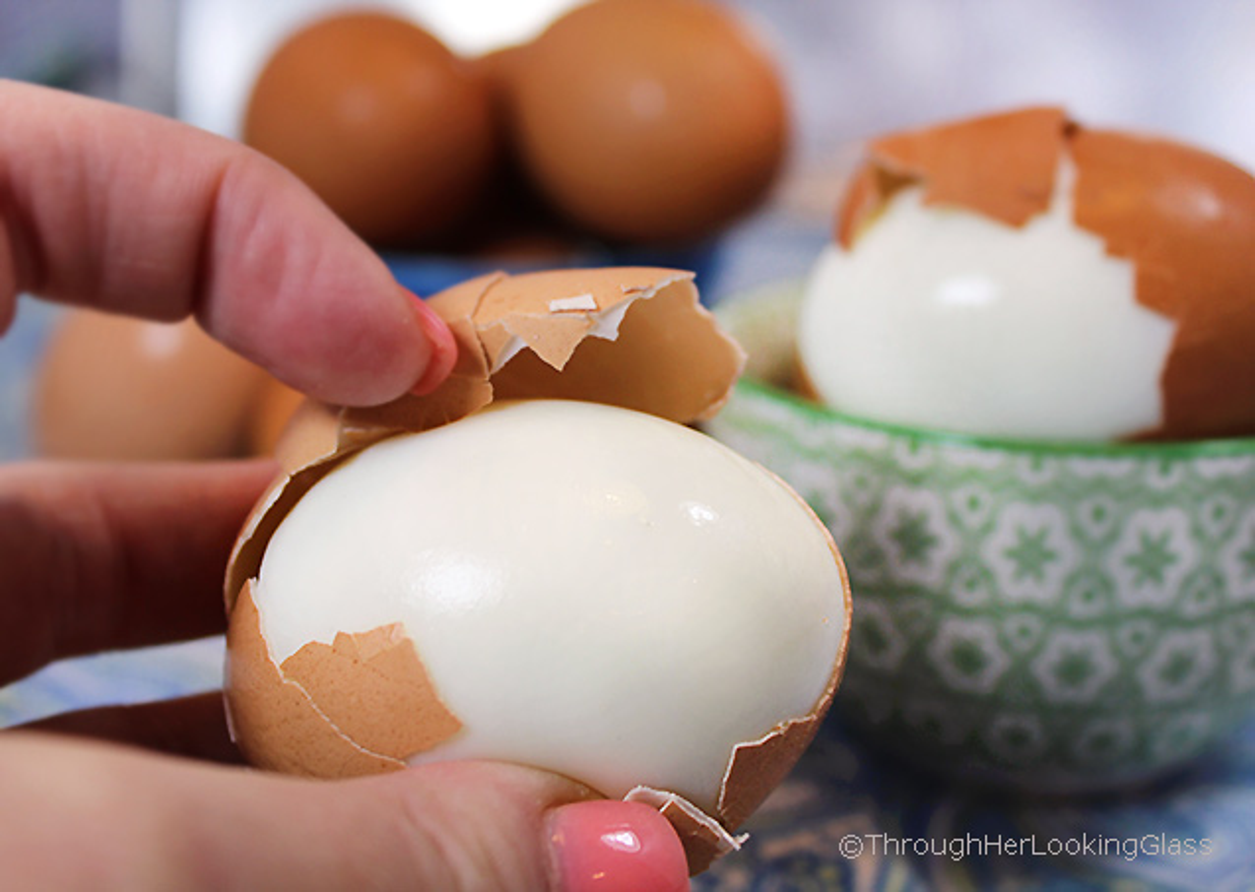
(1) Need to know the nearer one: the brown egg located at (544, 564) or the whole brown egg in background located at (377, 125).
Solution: The brown egg
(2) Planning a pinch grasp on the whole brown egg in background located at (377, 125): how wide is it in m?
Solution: 0.047 m
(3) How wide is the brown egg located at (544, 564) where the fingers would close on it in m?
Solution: 0.043 m
